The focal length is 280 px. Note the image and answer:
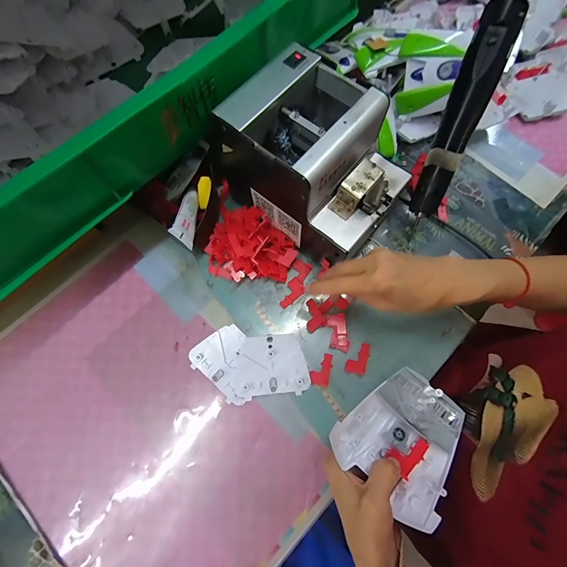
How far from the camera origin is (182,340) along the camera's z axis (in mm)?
349

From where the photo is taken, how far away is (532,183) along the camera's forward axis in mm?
396

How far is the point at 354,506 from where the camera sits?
23.4 cm

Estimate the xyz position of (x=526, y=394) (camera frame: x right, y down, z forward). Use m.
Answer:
(0.204, 0.093, 0.239)

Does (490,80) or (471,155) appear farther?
(471,155)

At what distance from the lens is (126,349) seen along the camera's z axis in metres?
0.349

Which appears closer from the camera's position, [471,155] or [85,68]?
[85,68]

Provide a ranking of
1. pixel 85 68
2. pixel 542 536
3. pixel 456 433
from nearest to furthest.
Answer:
1. pixel 542 536
2. pixel 456 433
3. pixel 85 68

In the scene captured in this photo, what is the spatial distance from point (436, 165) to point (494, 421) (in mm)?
266

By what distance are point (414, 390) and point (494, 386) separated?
0.241 ft

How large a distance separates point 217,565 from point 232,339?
0.220 meters

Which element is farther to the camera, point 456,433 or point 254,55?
point 254,55

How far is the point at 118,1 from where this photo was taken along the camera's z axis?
0.348 m

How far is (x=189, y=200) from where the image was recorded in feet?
1.128

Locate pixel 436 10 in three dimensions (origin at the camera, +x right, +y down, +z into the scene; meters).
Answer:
(0.246, -0.438, 0.458)

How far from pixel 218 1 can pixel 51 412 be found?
1.650 ft

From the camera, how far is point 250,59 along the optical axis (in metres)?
0.289

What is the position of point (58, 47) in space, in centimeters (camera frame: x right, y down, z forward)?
(-23.9, -25.0, 30.2)

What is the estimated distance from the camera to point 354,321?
0.352 meters

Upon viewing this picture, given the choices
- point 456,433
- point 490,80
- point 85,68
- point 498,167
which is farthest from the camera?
point 498,167

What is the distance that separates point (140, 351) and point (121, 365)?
2.7 cm

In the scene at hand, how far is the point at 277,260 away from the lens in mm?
360

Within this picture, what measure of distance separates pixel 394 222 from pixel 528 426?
0.263 metres
